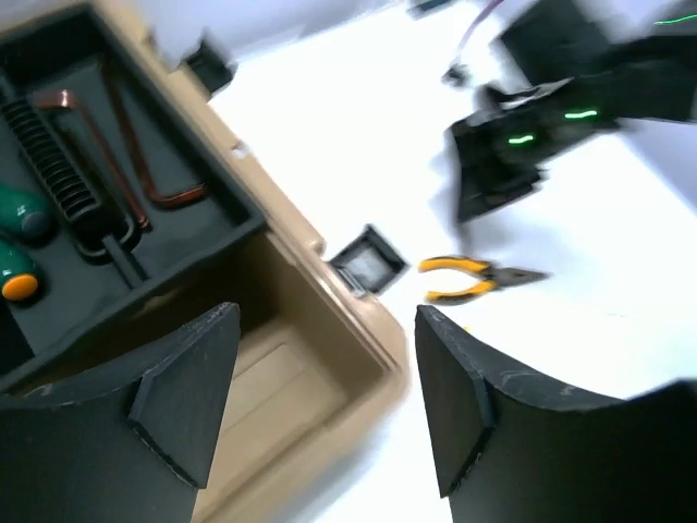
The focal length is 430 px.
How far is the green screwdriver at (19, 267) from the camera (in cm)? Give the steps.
True span ≈ 3.7 cm
Endpoints: (19, 250), (19, 300)
Apparent span = 300 − 250 = 50 px
Distance from the camera = focal length × true span / apparent span = 430 × 3.7 / 50 = 31.8 cm
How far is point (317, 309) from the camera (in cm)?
33.7
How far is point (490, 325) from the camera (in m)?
0.493
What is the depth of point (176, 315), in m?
0.446
